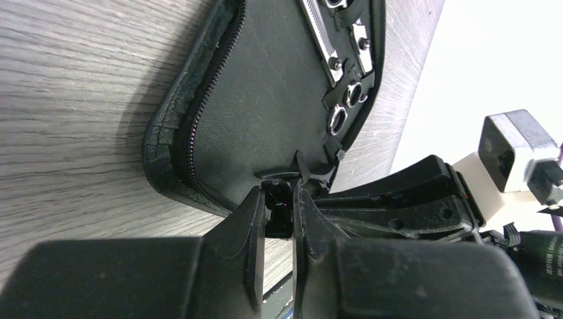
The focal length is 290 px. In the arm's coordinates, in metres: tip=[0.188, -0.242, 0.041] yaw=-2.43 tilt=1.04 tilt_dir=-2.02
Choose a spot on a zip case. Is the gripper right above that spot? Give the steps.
Zip case: at (263, 112)
Going straight down, the gripper lands at: (235, 179)
Gap right in the image ~ 0.029 m
Gap up in the image ~ 0.031 m
Image right, in the arm's axes = (cos(yaw), sin(yaw)) = (cos(-2.43), sin(-2.43)) = (-0.757, -0.653)
Image up, in the arm's axes = (-sin(yaw), cos(yaw)) = (0.653, -0.757)
Move = gap right * image right + gap up * image up = 0.029 * (-0.757, -0.653) + 0.031 * (0.653, -0.757) = (-0.002, -0.042) m
Target = tip + move = (0.188, -0.242) + (-0.002, -0.042) = (0.186, -0.284) m
Length of the move = sqrt((-0.002)**2 + (-0.042)**2) = 0.042 m
Lined up (within 0.02 m)? 0.042 >= 0.02, so no
